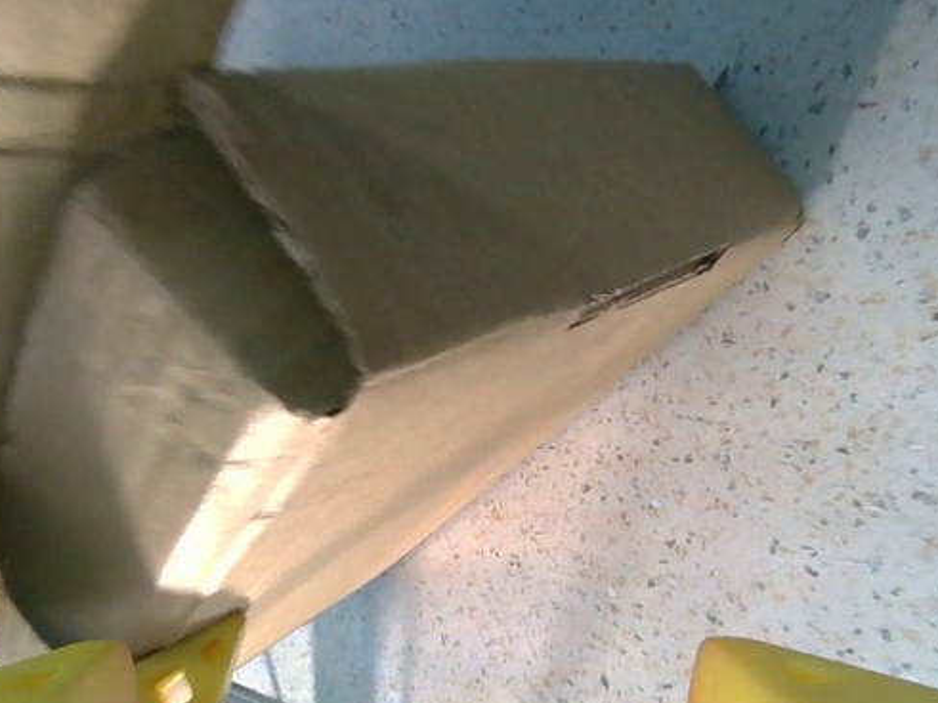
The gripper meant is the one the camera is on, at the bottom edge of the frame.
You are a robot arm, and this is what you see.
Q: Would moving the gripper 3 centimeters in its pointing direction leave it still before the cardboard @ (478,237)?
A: yep
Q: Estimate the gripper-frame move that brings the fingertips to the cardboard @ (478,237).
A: right by 1.0 centimeters / up by 4.4 centimeters / forward by 4.8 centimeters
